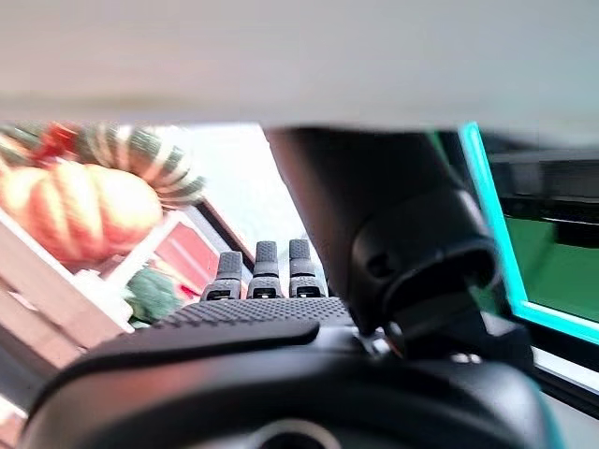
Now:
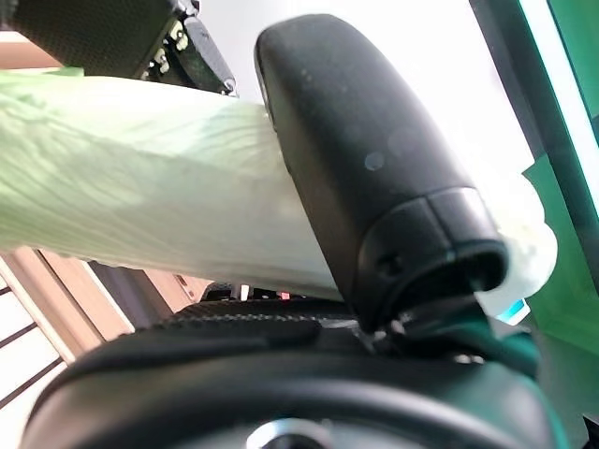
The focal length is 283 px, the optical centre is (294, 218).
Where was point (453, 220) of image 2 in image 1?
moved
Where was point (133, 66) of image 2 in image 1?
out of view
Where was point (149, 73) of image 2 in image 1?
out of view
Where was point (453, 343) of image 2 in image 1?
on the gripper
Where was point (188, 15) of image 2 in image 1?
out of view
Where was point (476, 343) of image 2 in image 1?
on the gripper
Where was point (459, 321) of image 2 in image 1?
on the gripper
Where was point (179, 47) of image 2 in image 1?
out of view
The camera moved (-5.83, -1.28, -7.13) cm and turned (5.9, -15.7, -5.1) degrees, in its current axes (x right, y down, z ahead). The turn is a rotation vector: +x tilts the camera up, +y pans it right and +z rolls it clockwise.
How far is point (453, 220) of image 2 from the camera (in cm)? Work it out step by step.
Match in image 1: it moved, so can't triangulate
Estimated depth ~ 5.2 cm
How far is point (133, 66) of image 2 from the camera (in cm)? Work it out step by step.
Match in image 1: out of view, so can't triangulate
Estimated depth ~ 16.5 cm
